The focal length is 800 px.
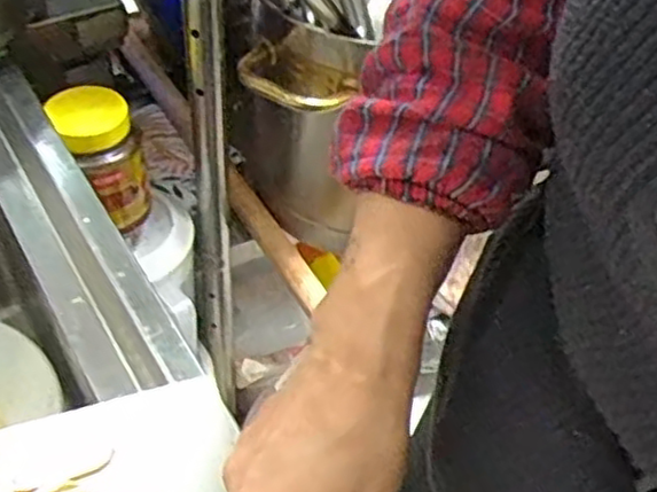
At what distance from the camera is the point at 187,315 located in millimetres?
837

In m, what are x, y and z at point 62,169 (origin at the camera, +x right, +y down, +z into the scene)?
(-0.219, -0.063, 0.653)

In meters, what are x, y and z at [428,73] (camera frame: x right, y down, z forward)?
(0.041, -0.070, 0.326)

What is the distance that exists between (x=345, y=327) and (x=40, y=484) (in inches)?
8.92

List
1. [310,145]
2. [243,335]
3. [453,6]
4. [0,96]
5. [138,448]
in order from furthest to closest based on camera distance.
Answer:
1. [243,335]
2. [310,145]
3. [0,96]
4. [138,448]
5. [453,6]

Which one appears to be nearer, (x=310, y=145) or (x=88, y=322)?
(x=88, y=322)

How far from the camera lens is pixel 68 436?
1.528ft

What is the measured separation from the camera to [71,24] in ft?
2.669

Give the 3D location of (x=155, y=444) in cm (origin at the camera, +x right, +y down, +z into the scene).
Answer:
(-10.2, 11.7, 46.8)

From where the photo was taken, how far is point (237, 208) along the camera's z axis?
95.1cm

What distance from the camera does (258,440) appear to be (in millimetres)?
346

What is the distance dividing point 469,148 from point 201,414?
9.97 inches

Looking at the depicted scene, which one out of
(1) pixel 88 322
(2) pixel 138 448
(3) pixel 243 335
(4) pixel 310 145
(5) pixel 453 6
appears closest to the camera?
(5) pixel 453 6

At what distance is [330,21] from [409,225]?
44.3cm

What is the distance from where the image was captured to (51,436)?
46.4cm

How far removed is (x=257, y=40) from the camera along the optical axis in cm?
78.5

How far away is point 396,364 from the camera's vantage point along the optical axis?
32.2 cm

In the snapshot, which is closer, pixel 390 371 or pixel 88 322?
pixel 390 371

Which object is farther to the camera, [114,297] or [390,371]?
[114,297]

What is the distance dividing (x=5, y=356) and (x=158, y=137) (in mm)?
419

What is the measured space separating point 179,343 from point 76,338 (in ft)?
0.232

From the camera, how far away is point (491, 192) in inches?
12.96

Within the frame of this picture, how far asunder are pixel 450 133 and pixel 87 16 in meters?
0.605
